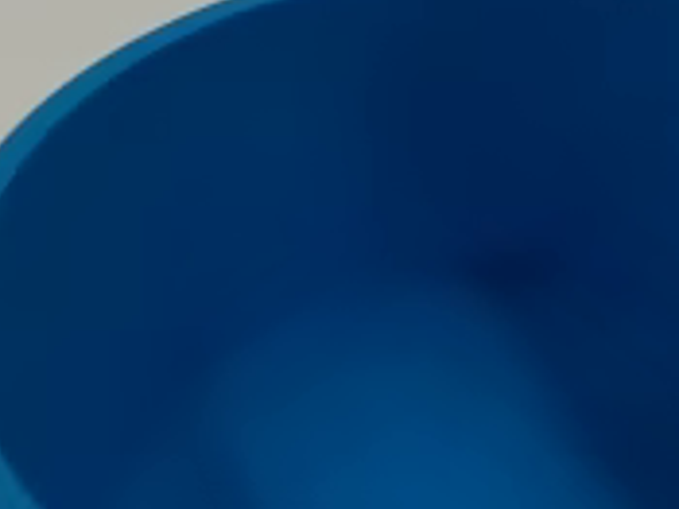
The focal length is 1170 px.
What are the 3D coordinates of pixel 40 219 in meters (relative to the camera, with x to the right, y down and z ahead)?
(-0.052, -0.006, 0.203)

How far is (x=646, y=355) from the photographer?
268 mm

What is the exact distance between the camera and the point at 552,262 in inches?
10.90

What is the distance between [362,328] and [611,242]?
0.198 ft

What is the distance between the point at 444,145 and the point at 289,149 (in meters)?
0.04

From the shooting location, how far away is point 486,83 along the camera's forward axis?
0.26 m

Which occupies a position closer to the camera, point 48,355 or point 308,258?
point 48,355

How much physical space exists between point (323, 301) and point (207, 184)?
48mm

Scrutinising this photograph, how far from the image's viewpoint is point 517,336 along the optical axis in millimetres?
282

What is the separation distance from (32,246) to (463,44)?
0.10 metres

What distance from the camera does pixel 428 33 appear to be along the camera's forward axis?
24.9 centimetres

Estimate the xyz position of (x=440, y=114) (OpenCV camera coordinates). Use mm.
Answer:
(23, -31, 262)

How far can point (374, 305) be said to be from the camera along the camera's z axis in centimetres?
28.1

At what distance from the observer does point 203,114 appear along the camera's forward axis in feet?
0.77

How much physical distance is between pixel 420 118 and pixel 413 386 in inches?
2.51

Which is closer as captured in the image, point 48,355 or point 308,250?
point 48,355

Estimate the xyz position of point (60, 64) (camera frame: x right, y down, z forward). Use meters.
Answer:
(-0.102, -0.070, 0.425)

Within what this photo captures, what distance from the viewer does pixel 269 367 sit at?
0.887 feet

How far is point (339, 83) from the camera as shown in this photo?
25.1cm

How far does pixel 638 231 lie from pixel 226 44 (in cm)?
10.1
